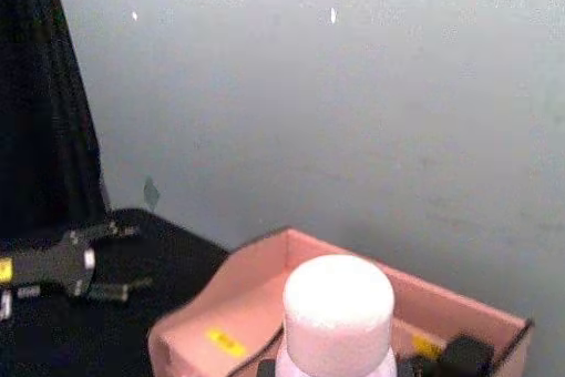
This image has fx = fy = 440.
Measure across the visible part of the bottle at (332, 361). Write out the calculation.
True size ~ 3.8 cm
Endpoints: (276, 363), (395, 359)
Apparent size = sqrt((395 - 276)**2 + (363 - 359)**2) = 119 px
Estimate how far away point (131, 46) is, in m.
0.772
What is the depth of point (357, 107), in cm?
49.8
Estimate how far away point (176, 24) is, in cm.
66.7
